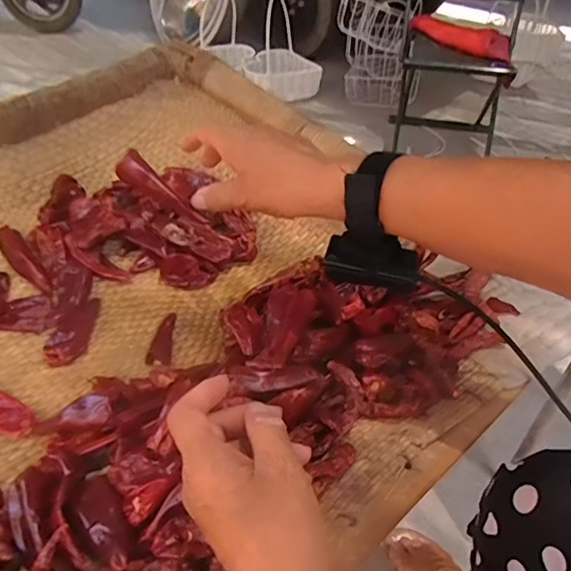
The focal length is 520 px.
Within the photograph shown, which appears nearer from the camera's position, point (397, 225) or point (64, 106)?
point (397, 225)

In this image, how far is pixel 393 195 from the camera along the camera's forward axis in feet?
1.123

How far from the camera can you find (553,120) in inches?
76.04

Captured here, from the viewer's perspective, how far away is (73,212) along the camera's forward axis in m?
0.600

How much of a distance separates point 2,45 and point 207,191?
2.393m

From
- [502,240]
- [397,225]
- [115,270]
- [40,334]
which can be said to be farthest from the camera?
[115,270]

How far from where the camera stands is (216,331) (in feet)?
1.667

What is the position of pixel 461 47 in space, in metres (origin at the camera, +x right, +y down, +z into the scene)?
(0.539, -0.721, 1.620)

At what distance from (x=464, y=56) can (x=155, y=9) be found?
147.7 cm

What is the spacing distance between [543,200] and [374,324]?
18.6 centimetres

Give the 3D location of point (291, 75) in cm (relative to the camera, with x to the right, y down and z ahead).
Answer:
(2.7, -76.3, 197.2)

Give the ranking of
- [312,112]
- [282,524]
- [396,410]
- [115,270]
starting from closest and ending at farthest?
1. [282,524]
2. [396,410]
3. [115,270]
4. [312,112]

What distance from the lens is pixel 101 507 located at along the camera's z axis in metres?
0.344

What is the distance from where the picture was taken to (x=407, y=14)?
5.937ft

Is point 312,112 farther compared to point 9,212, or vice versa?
point 312,112

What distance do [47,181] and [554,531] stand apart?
638mm

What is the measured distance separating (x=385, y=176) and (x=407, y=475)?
0.207 m

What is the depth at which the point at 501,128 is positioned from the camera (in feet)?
6.002

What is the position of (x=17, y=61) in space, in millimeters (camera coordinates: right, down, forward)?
(-1080, -899, 2245)

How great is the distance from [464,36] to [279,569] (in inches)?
67.72

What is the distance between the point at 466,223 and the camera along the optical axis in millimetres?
322

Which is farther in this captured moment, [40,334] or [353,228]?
[40,334]

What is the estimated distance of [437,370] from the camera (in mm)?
411
